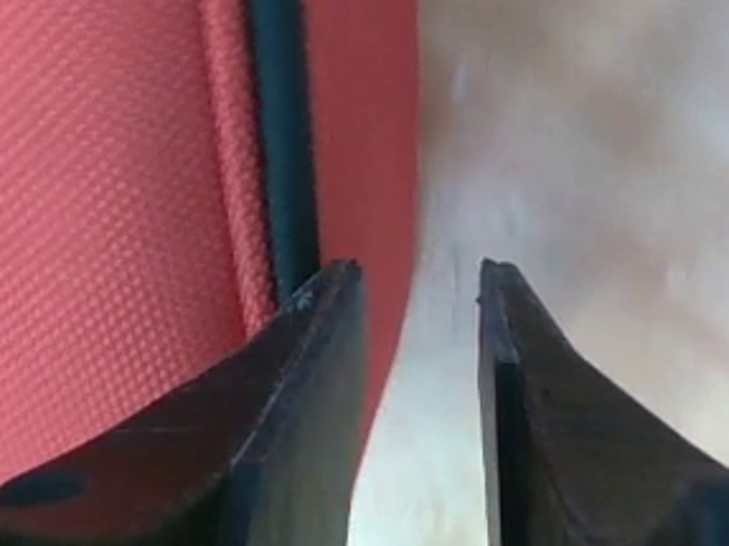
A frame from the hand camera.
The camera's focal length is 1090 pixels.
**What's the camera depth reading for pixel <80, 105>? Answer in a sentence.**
The camera sees pixel <80, 105> at a depth of 181 millimetres.

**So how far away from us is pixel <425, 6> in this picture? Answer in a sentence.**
Along the camera's viewing axis, pixel <425, 6> is 216 millimetres out.

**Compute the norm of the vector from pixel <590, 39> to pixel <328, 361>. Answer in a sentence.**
Pixel <590, 39> and pixel <328, 361> sit about 119 millimetres from each other.

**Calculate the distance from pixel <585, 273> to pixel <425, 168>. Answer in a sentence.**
A string stretched from pixel <585, 273> to pixel <425, 168> would measure 42 millimetres.

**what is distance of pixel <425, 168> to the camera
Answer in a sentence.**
The depth of pixel <425, 168> is 232 millimetres.

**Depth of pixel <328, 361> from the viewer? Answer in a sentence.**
Looking through the camera, pixel <328, 361> is about 118 millimetres away.

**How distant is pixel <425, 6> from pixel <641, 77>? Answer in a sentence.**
The straight-line distance between pixel <641, 77> and pixel <425, 6> is 46 millimetres.

